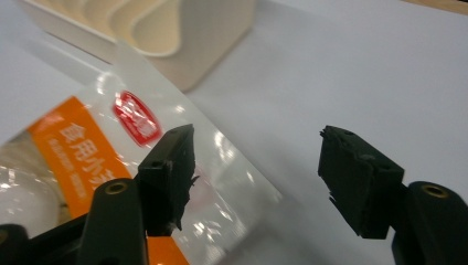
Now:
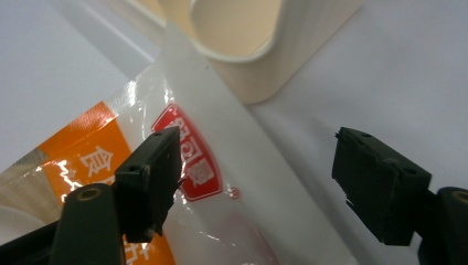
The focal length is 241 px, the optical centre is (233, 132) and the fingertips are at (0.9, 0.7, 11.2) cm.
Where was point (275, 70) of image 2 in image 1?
[190, 64]
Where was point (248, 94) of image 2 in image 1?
[177, 83]
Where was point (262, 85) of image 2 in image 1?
[184, 75]
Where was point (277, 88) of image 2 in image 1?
[198, 80]
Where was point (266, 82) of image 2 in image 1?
[187, 73]
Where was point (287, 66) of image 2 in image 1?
[200, 64]
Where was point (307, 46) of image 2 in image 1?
[213, 52]
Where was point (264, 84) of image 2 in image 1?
[185, 74]
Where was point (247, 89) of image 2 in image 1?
[175, 77]
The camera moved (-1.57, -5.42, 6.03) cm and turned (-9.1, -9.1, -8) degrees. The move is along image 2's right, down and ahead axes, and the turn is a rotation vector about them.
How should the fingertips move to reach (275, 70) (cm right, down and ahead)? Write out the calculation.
In image 1: (190, 64)
Lens distortion: small
Corrected for the turn = (190, 64) rotated by (9.1, 9.1, 8) degrees = (240, 19)
Disparity in y = 19 − 70 = -51 px
Pixels from centre = 19 − 132 = -113 px
Depth = (focal length × move down − pixels from centre × move ahead) / disparity = (241 × (-5.42) − (-113) × 6.03) / (-51) = (-1306.22 − (-681.39)) / (-51) = -624.83 / (-51) = 12.3 cm
Right of the camera = (x − centre x) × depth / focal length = (275 − 233) × 12.3 / 241 = 2.1 cm
Down from the camera = (y − centre y) × depth / focal length = (70 − 132) × 12.3 / 241 = -3.2 cm
Offset = (right, down, depth) − fingertips = (2.1, -3.2, 12.3) − (0.9, 0.7, 11.2) = (1.2, -3.9, 1.1) cm
Would closing now pinch that exact spot? no
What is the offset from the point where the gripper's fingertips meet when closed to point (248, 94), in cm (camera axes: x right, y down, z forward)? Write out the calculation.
In image 1: (177, 83)
Lens distortion: small
Corrected for the turn = (177, 83) rotated by (9.1, 9.1, 8) degrees = (225, 38)
Disparity in y = 38 − 94 = -56 px
Pixels from centre = 38 − 132 = -94 px
Depth = (focal length × move down − pixels from centre × move ahead) / disparity = (241 × (-5.42) − (-94) × 6.03) / (-56) = (-1306.22 − (-566.82)) / (-56) = -739.4 / (-56) = 13.2 cm
Right of the camera = (x − centre x) × depth / focal length = (248 − 233) × 13.2 / 241 = 0.8 cm
Down from the camera = (y − centre y) × depth / focal length = (94 − 132) × 13.2 / 241 = -2.1 cm
Offset = (right, down, depth) − fingertips = (0.8, -2.1, 13.2) − (0.9, 0.7, 11.2) = (-0.1, -2.8, 2.0) cm
Would closing now pinch that exact spot? no
